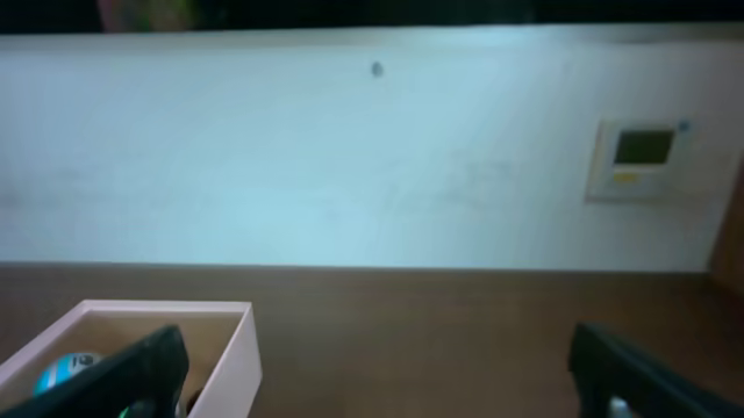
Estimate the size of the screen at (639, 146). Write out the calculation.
Actual span: about 8.0 cm
Edges: (617, 146), (671, 146)
Apparent span = 671 - 617 = 54 px
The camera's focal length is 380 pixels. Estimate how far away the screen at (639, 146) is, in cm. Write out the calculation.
Distance from the camera = focal length * actual span / apparent span = 380 * 8.0 / 54 = 56.3 cm
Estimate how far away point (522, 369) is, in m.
0.439
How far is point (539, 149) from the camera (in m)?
0.585
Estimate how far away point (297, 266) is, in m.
0.678
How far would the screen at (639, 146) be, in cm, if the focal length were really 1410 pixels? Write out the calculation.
Distance from the camera = focal length * actual span / apparent span = 1410 * 8.0 / 54 = 208.9 cm
